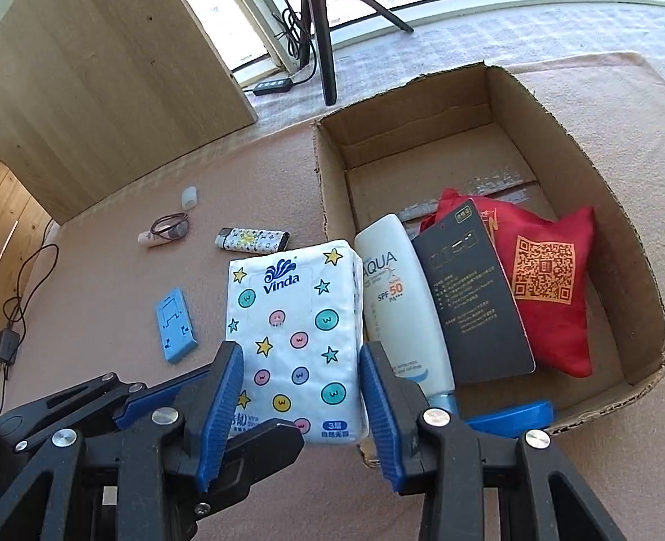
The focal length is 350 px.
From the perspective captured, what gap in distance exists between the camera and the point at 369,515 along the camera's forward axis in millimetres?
179

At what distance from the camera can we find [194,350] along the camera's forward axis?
0.294 metres

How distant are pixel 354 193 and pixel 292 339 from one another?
0.205 metres

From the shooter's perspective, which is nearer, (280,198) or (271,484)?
(271,484)

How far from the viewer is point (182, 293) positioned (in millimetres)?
335

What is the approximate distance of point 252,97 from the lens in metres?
0.490

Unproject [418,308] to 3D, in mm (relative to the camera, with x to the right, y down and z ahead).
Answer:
(47, 21, 187)

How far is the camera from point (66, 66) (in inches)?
13.52

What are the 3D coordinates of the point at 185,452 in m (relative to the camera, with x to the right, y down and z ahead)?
(-0.033, 0.043, 0.067)

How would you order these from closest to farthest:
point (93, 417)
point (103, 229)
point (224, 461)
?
point (224, 461)
point (93, 417)
point (103, 229)

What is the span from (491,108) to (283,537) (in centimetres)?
38.3

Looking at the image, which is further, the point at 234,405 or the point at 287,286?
the point at 287,286

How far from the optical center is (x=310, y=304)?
0.405 ft

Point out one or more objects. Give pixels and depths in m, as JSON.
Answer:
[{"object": "sunscreen tube", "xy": [402, 304], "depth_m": 0.191}, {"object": "cardboard box", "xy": [490, 185], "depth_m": 0.251}, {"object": "pink table", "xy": [118, 264], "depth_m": 0.417}, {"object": "Vinda tissue pack", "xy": [298, 338], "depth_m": 0.121}]

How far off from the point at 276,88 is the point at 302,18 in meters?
0.118

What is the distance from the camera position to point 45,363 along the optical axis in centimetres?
39.5

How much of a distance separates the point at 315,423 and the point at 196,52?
44.8cm

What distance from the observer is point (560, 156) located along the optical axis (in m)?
0.193
